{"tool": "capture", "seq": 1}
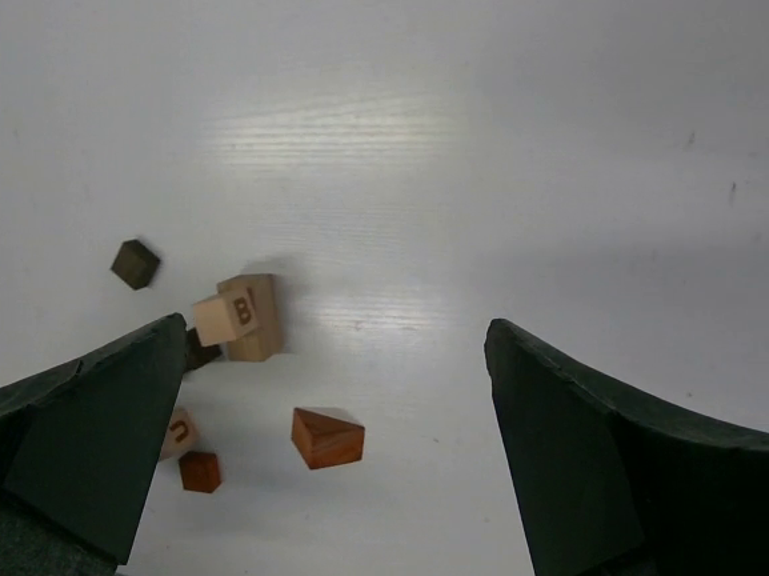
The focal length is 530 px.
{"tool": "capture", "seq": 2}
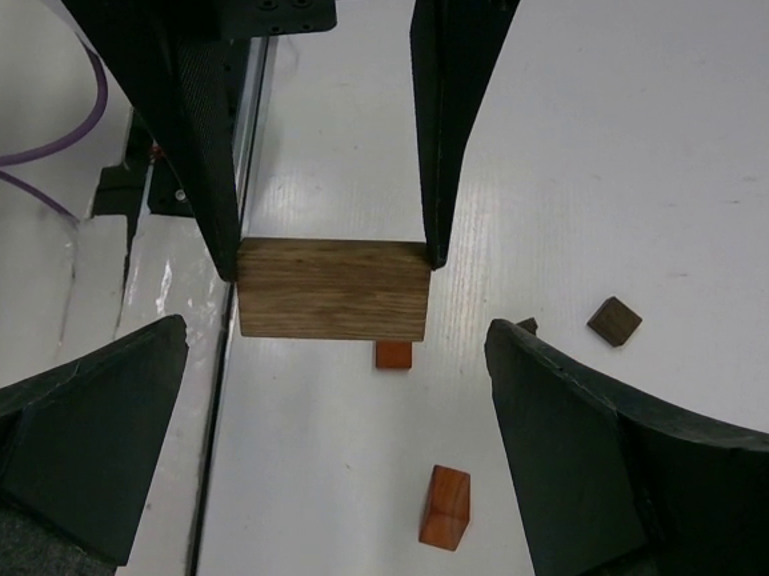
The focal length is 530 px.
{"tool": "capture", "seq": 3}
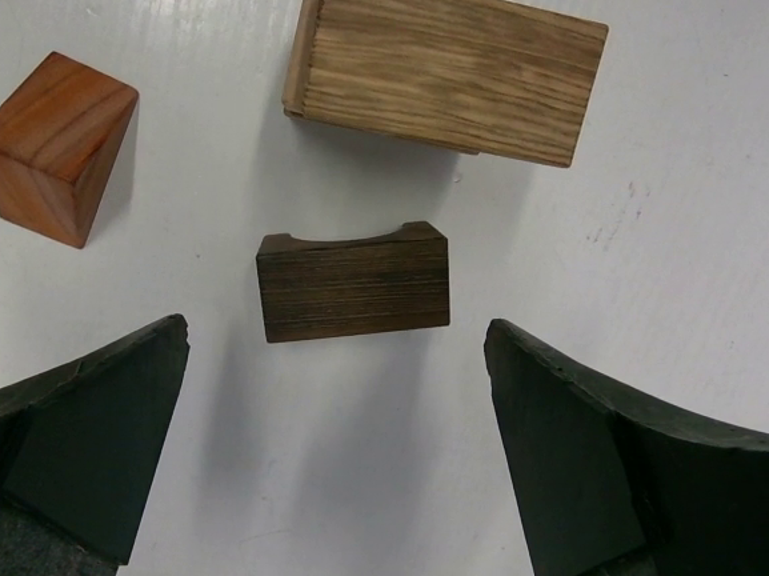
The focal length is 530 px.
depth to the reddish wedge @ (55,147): 15.2 centimeters.
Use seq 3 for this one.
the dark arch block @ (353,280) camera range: 16.4 centimeters.
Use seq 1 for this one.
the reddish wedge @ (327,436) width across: 3.7 centimeters.
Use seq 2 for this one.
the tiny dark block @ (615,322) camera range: 42.9 centimeters.
